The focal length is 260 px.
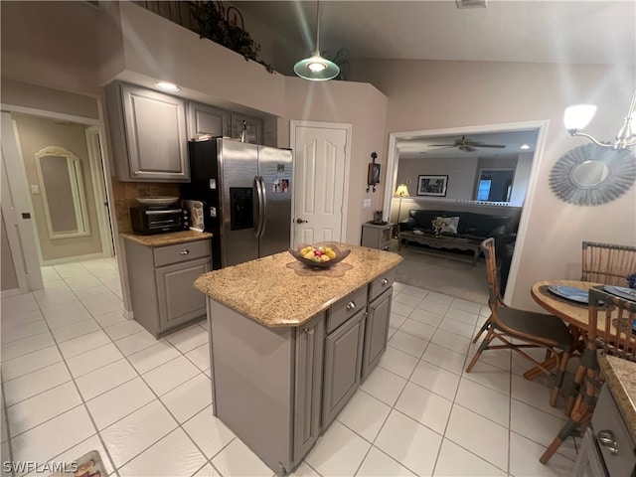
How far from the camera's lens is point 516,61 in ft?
8.94

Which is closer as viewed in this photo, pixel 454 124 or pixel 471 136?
pixel 454 124

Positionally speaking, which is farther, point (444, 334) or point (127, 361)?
point (444, 334)

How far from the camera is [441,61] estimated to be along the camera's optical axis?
3.14m

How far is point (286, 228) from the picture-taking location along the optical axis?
3.13 m

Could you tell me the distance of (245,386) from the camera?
1332 millimetres

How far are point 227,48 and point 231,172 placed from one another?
1.20m

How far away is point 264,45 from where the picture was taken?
10.8ft

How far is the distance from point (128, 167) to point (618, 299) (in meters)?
3.20

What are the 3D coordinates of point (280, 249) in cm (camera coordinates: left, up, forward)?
(46, -14, 316)

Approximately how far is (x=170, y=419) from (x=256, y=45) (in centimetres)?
372

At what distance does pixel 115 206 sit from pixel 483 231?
20.7 ft

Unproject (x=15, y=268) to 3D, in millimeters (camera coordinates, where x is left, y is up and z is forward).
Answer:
(3649, -366, 3082)

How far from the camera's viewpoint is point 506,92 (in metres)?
2.84

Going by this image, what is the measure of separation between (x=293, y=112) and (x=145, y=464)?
338cm

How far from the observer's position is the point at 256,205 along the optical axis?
106 inches

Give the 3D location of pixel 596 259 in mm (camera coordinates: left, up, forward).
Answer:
(-2527, -194, 2316)

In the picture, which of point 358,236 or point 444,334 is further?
point 358,236

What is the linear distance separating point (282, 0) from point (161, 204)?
2431 mm

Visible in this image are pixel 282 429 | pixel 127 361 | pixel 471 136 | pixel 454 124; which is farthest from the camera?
pixel 471 136

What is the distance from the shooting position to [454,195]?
302 inches

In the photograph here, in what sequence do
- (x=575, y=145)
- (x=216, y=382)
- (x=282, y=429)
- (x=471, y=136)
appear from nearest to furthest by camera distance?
(x=282, y=429) → (x=216, y=382) → (x=575, y=145) → (x=471, y=136)

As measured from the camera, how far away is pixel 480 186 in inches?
295
